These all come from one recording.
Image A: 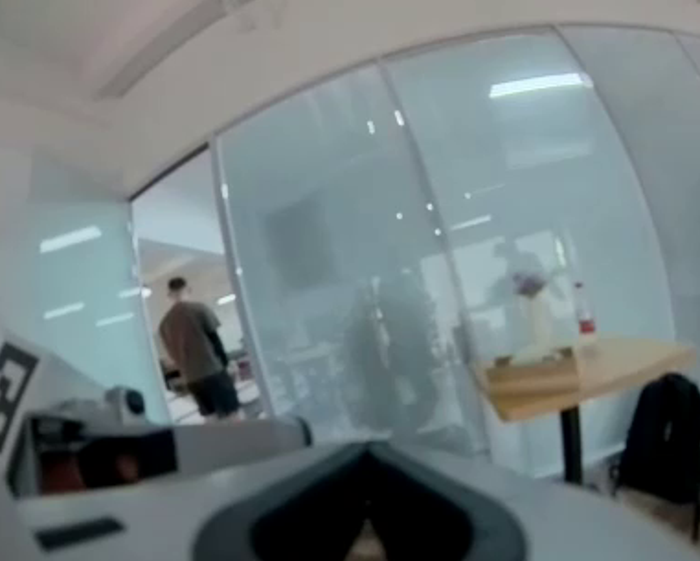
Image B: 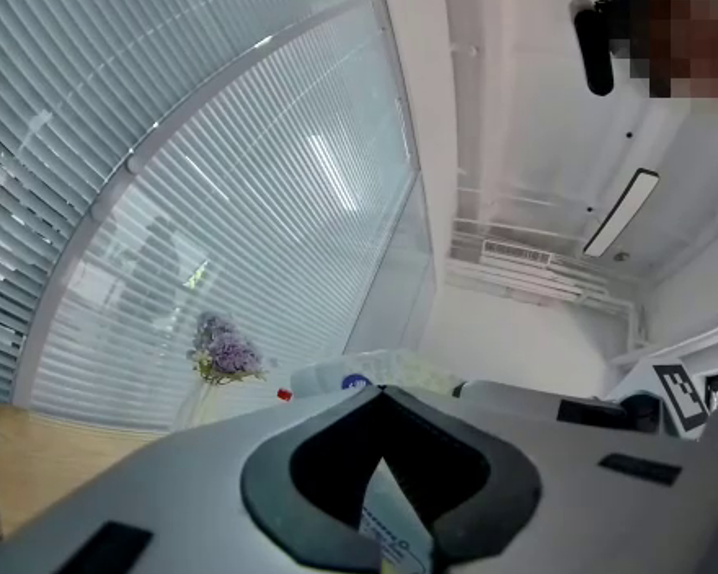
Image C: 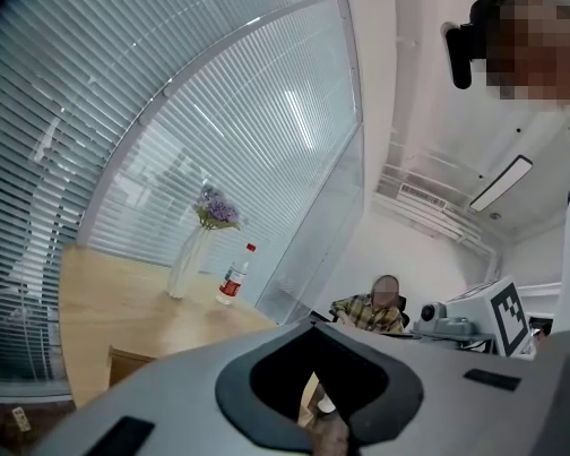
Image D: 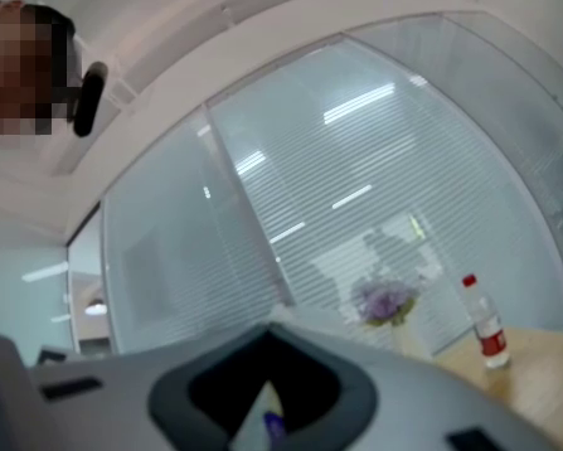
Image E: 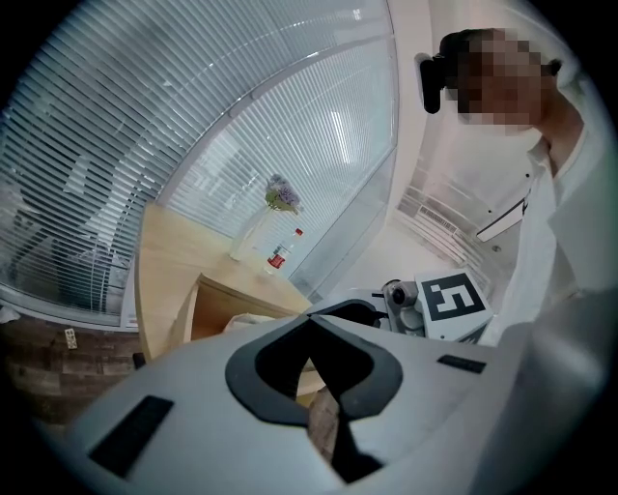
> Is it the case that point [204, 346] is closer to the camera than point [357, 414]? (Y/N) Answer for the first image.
N
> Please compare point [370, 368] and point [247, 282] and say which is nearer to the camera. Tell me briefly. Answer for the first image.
Point [370, 368], I think.
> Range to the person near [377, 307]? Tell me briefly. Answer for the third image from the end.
About 1.08 m.
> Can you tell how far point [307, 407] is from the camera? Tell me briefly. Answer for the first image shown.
Estimated at 1.36 m.
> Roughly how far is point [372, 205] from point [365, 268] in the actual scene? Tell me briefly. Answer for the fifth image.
About 1.87 m.
